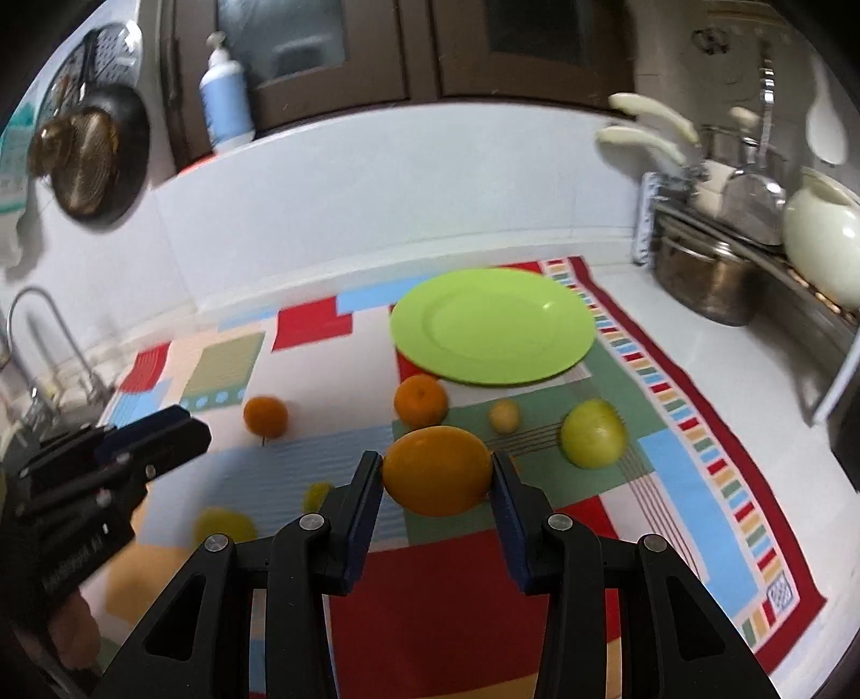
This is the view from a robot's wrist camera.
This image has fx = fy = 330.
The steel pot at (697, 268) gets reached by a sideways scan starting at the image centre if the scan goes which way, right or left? right
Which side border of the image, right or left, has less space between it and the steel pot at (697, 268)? right
